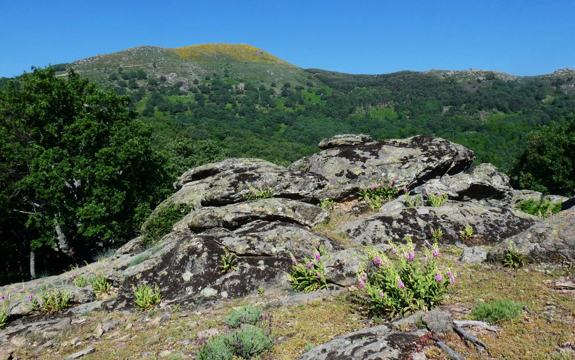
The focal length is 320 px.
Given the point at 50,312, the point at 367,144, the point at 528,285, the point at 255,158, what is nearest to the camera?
the point at 528,285

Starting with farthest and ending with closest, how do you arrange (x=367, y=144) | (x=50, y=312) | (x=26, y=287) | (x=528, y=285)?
(x=367, y=144)
(x=26, y=287)
(x=50, y=312)
(x=528, y=285)

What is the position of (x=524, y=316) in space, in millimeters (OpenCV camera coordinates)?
(3765, 2157, 5113)

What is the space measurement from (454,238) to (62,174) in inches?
792

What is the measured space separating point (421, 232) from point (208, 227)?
7214mm

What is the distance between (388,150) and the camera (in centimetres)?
1542

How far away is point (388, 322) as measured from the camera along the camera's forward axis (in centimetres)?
543

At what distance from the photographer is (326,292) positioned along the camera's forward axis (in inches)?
292

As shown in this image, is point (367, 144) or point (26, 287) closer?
point (26, 287)

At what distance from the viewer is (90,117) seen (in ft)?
67.1

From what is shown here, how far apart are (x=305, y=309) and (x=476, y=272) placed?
4.06 m

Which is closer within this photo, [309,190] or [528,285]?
[528,285]

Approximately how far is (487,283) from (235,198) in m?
8.82

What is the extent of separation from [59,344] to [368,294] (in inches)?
246

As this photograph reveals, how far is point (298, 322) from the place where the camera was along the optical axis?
20.0 ft

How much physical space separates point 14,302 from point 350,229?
9.59 m

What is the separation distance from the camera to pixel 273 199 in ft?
38.8

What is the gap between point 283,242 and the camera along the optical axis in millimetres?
9398

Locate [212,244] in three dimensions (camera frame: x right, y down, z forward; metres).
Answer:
(-2.17, 1.89, 9.41)

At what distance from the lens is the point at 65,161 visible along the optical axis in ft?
61.8

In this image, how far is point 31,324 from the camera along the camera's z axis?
738 centimetres

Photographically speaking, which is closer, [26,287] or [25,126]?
[26,287]

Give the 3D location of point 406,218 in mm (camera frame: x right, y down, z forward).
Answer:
(3939, 1279, 10680)
